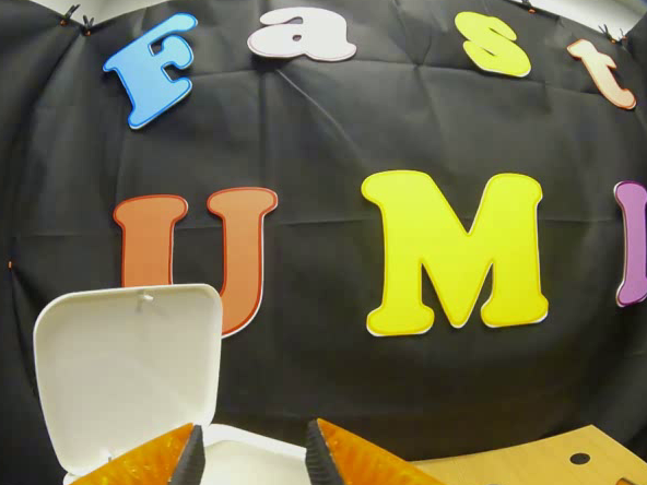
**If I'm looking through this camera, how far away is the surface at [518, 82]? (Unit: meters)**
0.663 m

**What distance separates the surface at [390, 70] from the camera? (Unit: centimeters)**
65.9 cm

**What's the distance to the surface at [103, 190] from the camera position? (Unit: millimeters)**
583 mm

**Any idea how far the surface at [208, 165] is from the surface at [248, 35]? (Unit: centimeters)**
40.4 cm

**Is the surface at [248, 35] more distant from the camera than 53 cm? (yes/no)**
yes

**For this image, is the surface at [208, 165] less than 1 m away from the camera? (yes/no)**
yes

